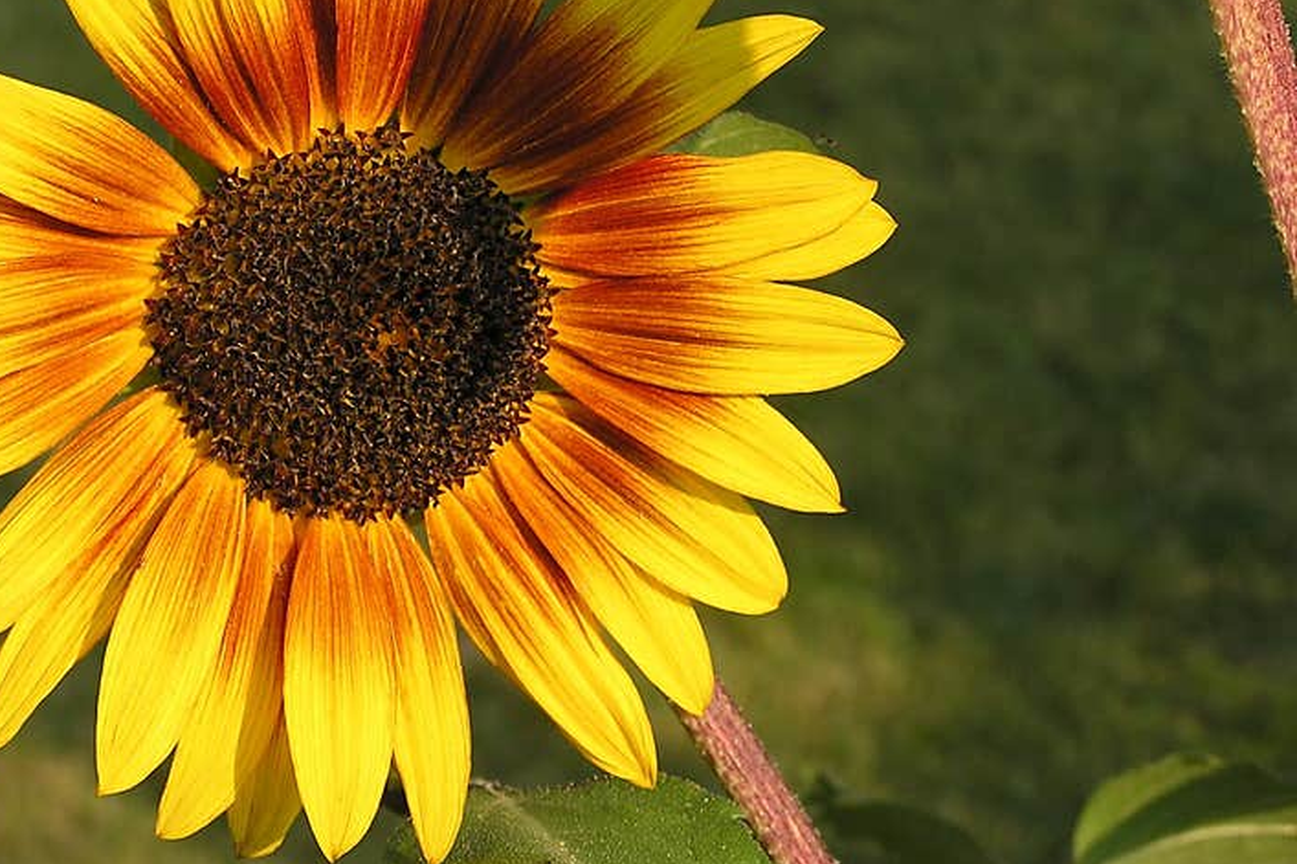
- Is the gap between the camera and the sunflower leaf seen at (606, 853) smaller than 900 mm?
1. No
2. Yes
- 2
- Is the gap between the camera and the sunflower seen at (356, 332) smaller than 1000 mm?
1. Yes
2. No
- 1
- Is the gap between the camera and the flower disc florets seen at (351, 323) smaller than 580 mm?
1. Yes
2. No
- 1
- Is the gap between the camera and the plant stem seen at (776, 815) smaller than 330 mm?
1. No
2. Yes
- 1
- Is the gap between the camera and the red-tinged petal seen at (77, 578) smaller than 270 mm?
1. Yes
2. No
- 2
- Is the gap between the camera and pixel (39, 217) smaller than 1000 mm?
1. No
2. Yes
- 2
